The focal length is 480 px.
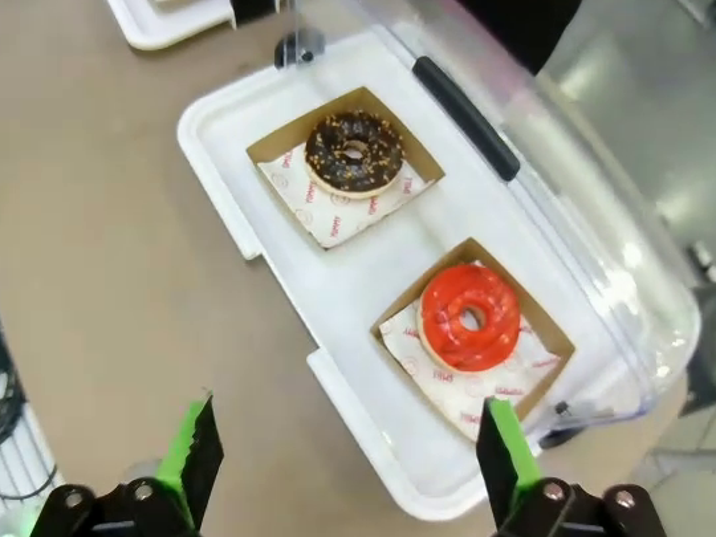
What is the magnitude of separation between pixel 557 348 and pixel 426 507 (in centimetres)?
18.6

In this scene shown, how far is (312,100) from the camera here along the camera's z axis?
484 mm

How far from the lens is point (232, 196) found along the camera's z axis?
1.439 ft

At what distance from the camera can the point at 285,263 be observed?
1.398 feet

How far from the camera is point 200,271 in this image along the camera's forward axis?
1.394ft

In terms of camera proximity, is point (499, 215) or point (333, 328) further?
point (499, 215)

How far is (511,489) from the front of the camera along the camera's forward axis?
102mm

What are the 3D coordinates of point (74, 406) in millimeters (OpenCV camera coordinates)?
(-257, 125, 372)

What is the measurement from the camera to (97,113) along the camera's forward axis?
469mm

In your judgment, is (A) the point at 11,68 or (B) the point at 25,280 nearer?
(B) the point at 25,280

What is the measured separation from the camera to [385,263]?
44.0 centimetres

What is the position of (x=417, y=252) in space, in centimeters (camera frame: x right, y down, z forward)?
(5.5, -1.5, 44.6)

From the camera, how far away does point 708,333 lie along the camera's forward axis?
0.959 meters

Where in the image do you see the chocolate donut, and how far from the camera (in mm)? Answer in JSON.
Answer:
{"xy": [354, 151], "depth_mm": 452}

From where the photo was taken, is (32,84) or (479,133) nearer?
(479,133)

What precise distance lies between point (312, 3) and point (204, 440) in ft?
1.362

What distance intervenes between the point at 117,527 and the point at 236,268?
14.00 inches

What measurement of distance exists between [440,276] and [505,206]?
0.410 feet
